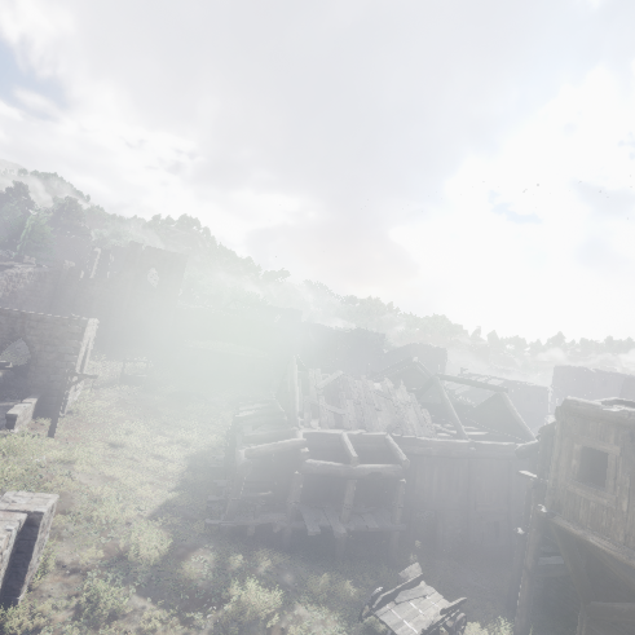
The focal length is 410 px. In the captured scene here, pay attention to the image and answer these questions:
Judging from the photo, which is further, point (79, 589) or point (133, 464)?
point (133, 464)

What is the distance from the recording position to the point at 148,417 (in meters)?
30.2

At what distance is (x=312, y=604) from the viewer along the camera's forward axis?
1389 centimetres

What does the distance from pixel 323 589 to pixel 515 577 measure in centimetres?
820

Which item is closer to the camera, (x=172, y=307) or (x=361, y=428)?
(x=361, y=428)

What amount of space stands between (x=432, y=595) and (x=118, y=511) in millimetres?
11550

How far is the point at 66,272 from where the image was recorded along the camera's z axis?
145ft

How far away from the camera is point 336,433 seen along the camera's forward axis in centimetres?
2018

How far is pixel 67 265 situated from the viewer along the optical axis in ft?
145

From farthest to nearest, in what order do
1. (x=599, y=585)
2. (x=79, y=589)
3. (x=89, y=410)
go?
(x=89, y=410), (x=79, y=589), (x=599, y=585)

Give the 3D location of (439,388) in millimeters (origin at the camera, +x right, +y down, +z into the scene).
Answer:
(7603, 4378, 25286)

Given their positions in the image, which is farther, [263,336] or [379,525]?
[263,336]

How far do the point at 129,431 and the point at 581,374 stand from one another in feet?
172

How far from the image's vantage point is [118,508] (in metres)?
16.4

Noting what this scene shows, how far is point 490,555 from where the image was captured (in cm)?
2102

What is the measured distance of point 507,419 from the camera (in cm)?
2560

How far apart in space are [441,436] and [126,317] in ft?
120

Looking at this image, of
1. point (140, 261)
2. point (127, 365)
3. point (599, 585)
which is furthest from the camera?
point (140, 261)

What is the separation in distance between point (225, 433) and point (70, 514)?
14669 millimetres

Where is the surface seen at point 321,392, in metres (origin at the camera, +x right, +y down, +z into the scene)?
(0.32, 4.03, 22.79)

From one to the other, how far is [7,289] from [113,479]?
2900cm

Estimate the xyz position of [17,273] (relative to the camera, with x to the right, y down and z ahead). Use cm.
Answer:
(-2673, -408, 3982)

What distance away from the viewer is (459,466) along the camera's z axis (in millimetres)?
21192
